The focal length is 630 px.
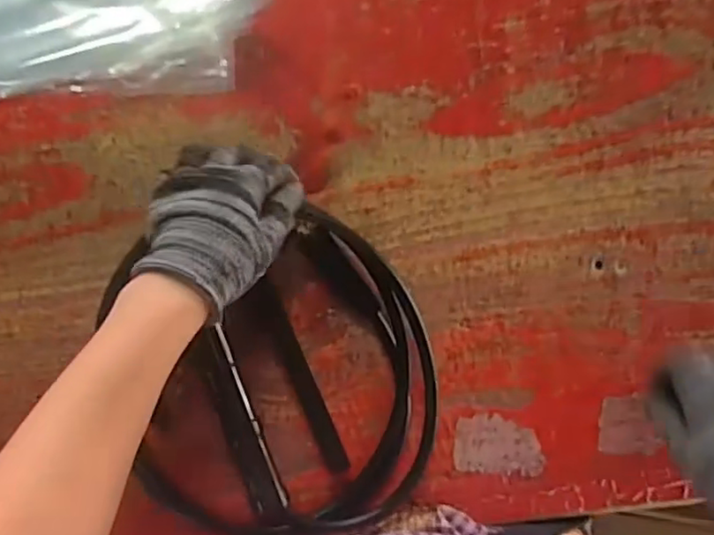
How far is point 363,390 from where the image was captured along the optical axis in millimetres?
451

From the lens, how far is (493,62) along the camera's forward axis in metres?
0.492

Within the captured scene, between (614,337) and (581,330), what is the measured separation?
2.5cm

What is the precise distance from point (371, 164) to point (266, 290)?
117mm

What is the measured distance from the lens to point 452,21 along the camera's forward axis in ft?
1.608

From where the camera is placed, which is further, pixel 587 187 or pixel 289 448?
pixel 587 187

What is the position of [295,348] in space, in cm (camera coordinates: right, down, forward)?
(-4.5, 5.8, 43.6)

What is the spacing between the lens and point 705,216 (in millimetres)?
508

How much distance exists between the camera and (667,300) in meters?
0.497

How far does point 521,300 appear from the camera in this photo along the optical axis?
478mm

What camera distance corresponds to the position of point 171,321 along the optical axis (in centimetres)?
33.9

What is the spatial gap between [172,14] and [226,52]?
4.5 centimetres

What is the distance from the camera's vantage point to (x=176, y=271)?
34.2cm

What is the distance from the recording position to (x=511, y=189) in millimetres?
484

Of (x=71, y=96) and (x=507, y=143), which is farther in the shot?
(x=507, y=143)

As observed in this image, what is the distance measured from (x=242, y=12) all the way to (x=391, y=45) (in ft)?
0.351

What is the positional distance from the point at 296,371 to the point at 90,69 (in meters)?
0.258

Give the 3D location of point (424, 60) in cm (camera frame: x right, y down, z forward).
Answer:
(4.2, -14.2, 48.5)

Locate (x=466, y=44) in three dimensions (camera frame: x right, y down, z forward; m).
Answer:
(0.071, -0.152, 0.490)

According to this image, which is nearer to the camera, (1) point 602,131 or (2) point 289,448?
(2) point 289,448
